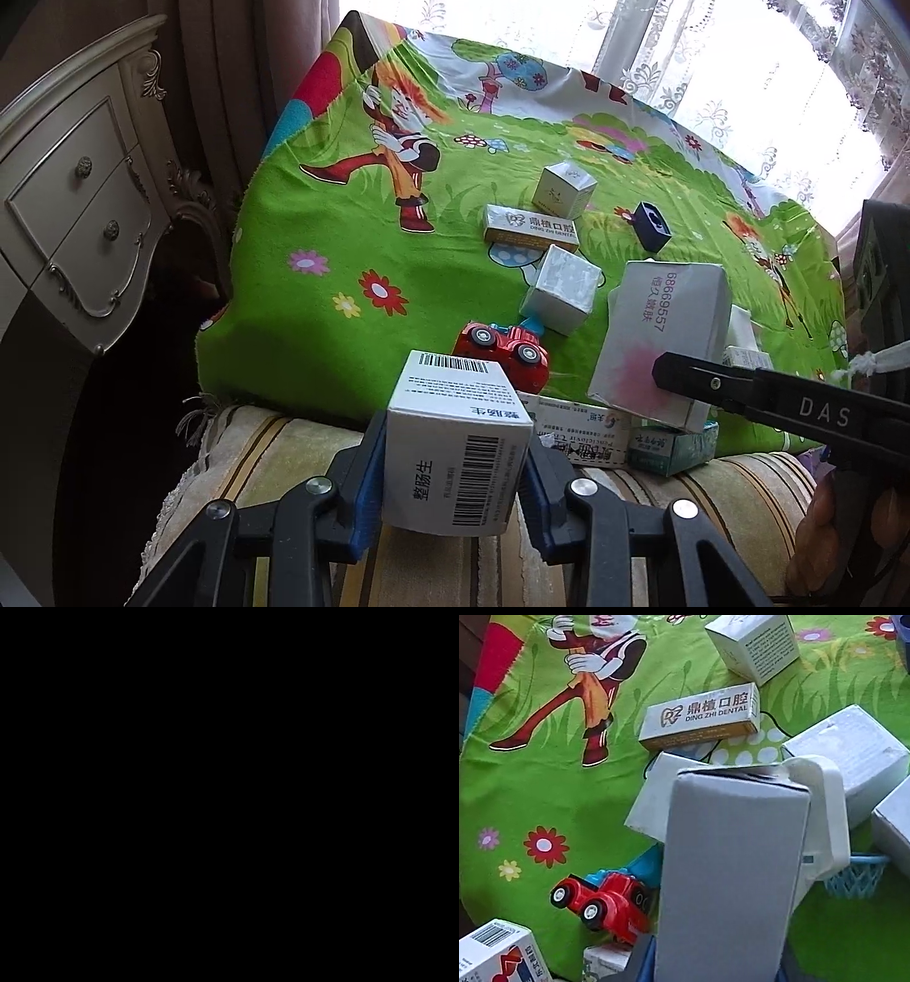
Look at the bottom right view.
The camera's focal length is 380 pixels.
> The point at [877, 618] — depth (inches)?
9 in
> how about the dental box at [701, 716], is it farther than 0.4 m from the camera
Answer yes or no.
No
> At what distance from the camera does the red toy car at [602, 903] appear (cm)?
18 cm
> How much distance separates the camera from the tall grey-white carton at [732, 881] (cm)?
9 cm
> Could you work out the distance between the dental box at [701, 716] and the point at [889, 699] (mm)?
115 mm
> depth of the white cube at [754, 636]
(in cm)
22 cm
